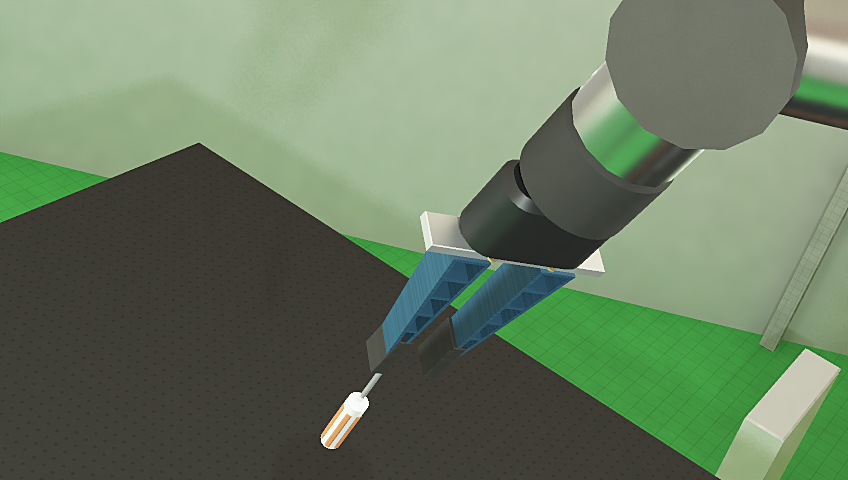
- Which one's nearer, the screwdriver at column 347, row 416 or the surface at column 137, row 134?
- the screwdriver at column 347, row 416
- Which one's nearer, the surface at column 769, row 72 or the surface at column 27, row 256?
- the surface at column 769, row 72
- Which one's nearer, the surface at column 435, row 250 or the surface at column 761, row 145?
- the surface at column 435, row 250
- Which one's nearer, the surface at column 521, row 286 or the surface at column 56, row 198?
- the surface at column 521, row 286
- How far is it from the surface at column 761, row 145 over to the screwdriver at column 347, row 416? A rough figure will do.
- approximately 235 centimeters
